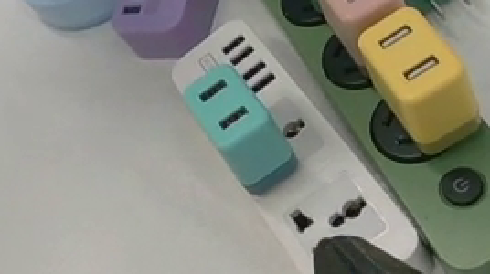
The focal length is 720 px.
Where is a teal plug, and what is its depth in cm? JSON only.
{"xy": [242, 128], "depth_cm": 28.7}
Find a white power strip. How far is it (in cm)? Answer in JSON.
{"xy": [330, 198], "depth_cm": 30.6}
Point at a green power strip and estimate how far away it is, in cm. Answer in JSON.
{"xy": [476, 207], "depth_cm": 27.5}
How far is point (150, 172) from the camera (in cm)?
39.9
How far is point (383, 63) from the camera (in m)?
0.267
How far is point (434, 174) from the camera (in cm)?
28.9
